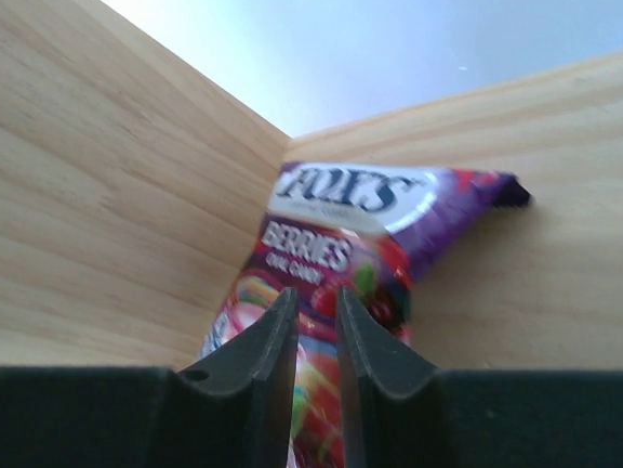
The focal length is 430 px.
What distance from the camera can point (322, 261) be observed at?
16.6 centimetres

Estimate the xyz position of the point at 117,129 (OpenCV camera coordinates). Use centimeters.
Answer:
(-9.6, -5.2, 21.2)

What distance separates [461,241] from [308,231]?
62 mm

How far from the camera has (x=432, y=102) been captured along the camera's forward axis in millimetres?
202

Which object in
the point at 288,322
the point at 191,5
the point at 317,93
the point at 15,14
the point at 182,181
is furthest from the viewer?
the point at 317,93

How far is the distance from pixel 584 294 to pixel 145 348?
19.7cm

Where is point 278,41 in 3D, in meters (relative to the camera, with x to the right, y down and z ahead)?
(-0.027, -0.157, 0.350)

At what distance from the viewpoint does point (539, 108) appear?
160 millimetres

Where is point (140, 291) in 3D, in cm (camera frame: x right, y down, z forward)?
(-8.8, 3.0, 21.8)

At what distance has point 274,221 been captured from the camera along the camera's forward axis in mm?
203

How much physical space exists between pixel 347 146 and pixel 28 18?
158mm

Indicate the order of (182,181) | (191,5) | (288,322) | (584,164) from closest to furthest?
(288,322)
(584,164)
(182,181)
(191,5)

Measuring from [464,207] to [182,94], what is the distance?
0.166 m

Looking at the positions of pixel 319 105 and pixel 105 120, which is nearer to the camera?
pixel 105 120

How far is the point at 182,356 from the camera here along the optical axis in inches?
9.16

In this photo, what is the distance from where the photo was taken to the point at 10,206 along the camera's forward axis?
0.183m

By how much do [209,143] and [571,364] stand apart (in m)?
0.203

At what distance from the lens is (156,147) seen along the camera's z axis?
0.225 m

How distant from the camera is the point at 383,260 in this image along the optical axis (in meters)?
0.145

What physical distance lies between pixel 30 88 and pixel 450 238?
0.188m

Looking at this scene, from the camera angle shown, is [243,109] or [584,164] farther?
[243,109]

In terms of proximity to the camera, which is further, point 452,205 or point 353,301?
point 452,205

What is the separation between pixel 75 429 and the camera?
0.103 feet
